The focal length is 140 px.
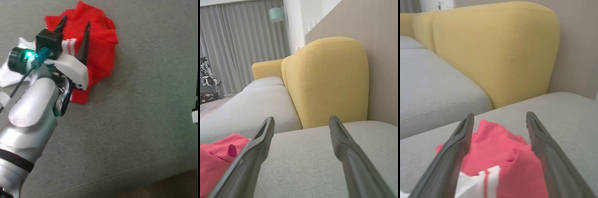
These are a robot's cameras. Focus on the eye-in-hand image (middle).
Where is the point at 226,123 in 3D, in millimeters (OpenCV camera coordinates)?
(-352, 120, 654)

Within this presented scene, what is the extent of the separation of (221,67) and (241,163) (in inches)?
156.54

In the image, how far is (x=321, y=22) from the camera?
3.717 feet

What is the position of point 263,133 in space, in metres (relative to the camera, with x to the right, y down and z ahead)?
(-0.024, 0.023, 0.091)

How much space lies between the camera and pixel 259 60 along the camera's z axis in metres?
3.561

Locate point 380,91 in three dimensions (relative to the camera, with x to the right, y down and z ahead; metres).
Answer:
(0.337, -0.031, 0.561)

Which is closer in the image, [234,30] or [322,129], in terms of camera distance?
[322,129]

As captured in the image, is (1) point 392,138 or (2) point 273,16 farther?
(2) point 273,16

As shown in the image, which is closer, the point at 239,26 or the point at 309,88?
the point at 309,88

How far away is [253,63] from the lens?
3550 mm

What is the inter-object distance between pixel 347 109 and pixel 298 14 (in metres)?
1.726

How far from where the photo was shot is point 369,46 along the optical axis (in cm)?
59.9

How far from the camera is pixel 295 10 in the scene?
2073 millimetres

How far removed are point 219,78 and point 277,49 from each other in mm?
1655

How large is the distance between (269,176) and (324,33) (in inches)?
43.97

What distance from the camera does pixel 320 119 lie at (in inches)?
23.27

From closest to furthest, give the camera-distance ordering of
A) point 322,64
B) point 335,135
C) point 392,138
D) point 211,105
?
point 335,135 < point 392,138 < point 322,64 < point 211,105

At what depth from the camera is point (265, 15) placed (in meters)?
3.369

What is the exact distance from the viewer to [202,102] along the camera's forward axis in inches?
113.92

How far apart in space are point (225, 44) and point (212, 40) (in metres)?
0.295

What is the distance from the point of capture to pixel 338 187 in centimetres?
22.3

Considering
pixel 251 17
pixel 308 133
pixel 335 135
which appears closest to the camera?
pixel 335 135

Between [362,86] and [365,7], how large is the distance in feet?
1.101
